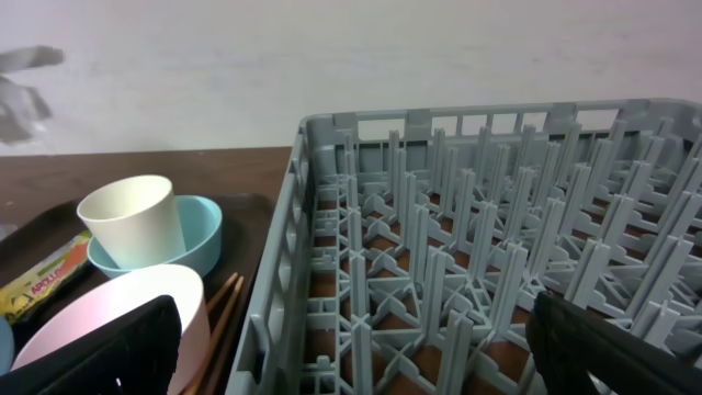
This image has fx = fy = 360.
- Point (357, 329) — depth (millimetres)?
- 250 mm, roughly.
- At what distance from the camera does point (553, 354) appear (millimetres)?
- Around 85 mm.
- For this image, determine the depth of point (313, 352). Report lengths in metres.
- Its depth is about 0.258 m.
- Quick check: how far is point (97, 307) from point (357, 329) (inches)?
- Roughly 7.7 in.
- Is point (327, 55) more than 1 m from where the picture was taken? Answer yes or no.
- no
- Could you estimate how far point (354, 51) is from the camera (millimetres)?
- The depth is 523 mm.
